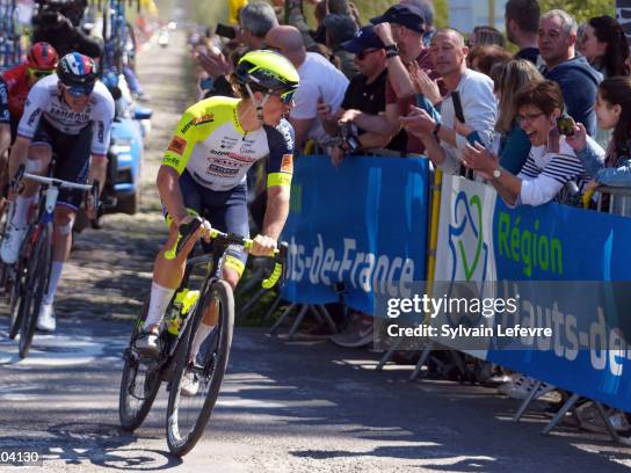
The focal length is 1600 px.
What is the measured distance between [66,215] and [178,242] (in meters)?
3.64

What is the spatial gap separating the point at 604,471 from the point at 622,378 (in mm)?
520

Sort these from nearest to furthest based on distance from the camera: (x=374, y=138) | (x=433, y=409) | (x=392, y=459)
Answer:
(x=392, y=459) < (x=433, y=409) < (x=374, y=138)

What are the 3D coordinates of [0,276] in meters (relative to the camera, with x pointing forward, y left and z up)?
(12.74, 2.51, -0.32)

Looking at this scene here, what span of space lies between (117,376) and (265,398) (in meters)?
1.16

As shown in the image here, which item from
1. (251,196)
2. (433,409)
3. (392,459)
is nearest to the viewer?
(392,459)

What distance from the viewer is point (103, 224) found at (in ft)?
65.2

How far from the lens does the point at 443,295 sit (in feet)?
34.3

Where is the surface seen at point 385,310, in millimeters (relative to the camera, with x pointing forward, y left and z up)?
(11291, -495, -519)

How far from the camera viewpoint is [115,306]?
13658 millimetres

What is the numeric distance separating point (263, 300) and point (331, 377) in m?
3.17

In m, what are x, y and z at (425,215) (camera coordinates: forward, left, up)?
(10.72, -0.73, 0.14)

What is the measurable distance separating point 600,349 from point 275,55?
7.49ft

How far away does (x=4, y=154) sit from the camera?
14.1 metres

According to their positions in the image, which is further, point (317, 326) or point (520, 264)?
point (317, 326)

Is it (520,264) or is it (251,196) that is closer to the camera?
(520,264)

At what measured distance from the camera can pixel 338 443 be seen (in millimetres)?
8375

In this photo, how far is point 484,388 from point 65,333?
3.41 m

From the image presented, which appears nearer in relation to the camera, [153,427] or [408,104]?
[153,427]

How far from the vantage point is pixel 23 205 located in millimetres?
11883

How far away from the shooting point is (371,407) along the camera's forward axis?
374 inches

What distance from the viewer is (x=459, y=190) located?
33.7 ft

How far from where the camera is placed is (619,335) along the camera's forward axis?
26.8 feet
